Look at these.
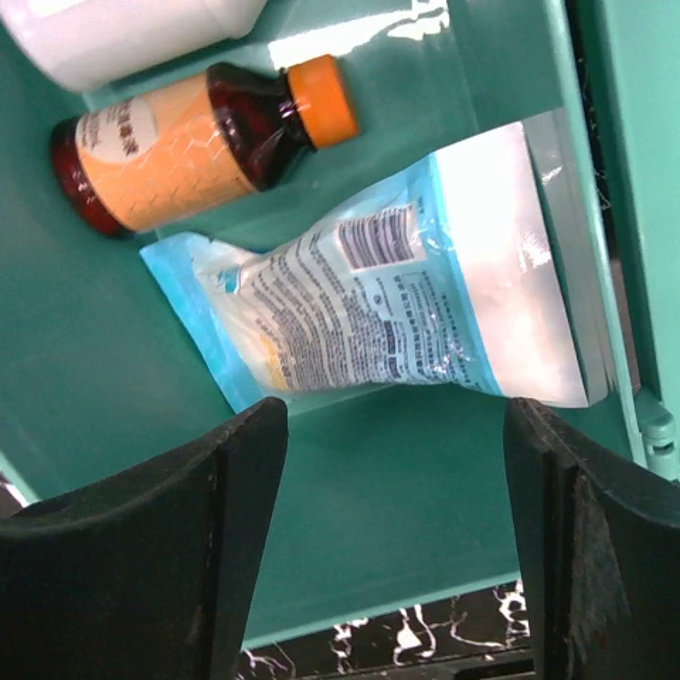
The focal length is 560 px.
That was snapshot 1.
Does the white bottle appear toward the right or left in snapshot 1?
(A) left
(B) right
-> A
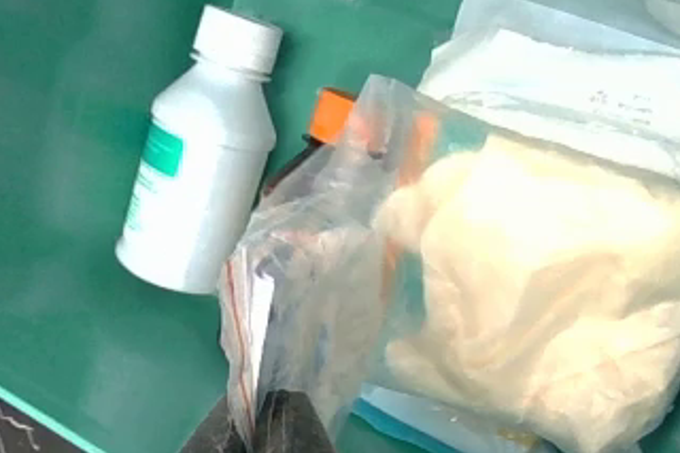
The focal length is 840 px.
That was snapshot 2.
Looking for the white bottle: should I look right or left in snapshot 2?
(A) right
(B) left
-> B
